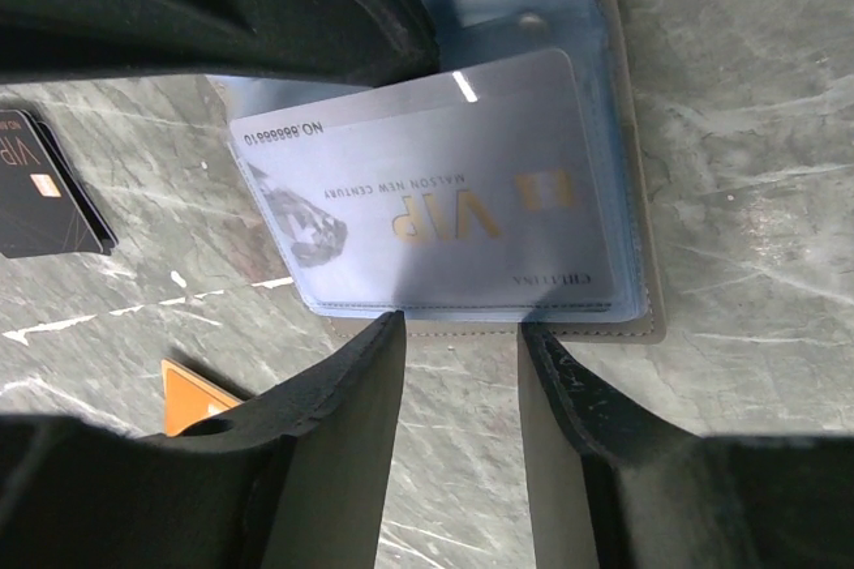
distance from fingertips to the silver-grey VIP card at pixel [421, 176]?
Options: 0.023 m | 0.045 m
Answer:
0.045 m
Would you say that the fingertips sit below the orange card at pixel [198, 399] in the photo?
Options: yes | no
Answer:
no
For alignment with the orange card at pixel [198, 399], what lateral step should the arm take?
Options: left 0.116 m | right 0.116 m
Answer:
left 0.116 m
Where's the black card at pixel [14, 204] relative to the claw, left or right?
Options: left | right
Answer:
left
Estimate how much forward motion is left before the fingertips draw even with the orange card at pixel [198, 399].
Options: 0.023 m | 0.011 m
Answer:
0.023 m
